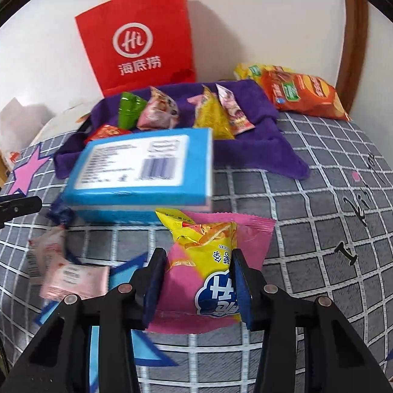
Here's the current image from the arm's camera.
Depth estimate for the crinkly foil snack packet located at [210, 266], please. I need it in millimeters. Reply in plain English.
In camera coordinates, the crinkly foil snack packet located at [210, 266] has a depth of 94 millimeters.
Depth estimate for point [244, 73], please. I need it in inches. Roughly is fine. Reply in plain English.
In camera coordinates, point [244, 73] has a depth of 14 inches.
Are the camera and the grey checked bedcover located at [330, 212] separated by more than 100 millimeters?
Yep.
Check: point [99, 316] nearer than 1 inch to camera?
Nope.
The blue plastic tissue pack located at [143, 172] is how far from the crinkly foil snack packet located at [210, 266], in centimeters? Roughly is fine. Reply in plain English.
The blue plastic tissue pack located at [143, 172] lies at a distance from the crinkly foil snack packet located at [210, 266] of about 10 centimeters.
